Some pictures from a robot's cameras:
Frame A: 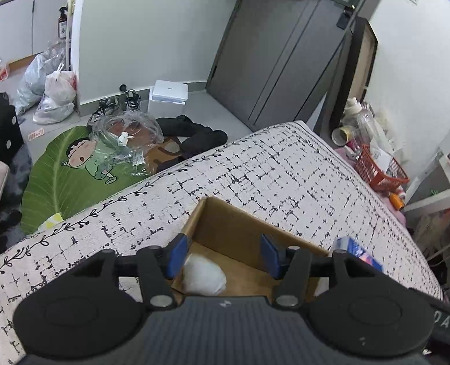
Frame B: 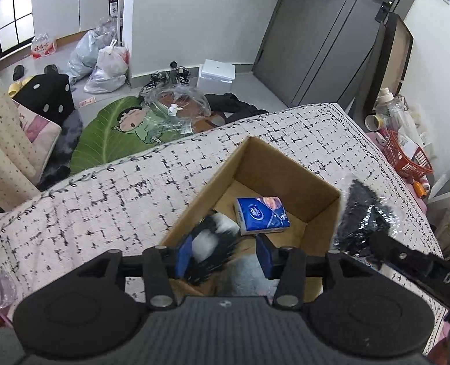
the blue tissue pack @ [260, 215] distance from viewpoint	286 millimetres
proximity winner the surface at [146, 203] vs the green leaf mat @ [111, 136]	the surface at [146, 203]
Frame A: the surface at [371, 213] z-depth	423 millimetres
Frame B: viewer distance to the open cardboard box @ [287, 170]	283 millimetres
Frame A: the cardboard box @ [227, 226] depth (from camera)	228 millimetres
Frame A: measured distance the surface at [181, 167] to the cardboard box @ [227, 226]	154 millimetres
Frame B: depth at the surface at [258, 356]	38 millimetres
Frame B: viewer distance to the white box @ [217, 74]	1117 millimetres
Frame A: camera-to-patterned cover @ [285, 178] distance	397 millimetres
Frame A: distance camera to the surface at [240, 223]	221 millimetres
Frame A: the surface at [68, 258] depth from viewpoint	192 millimetres
